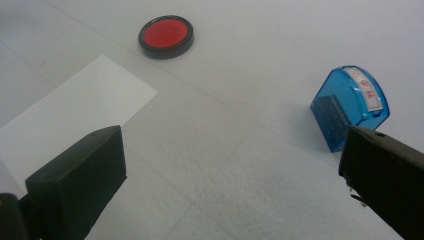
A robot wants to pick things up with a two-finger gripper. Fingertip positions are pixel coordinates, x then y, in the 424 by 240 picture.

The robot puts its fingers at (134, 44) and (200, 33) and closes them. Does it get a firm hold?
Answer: Yes

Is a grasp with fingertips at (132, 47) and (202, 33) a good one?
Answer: Yes

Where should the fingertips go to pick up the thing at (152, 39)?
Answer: [[132, 49], [201, 30]]

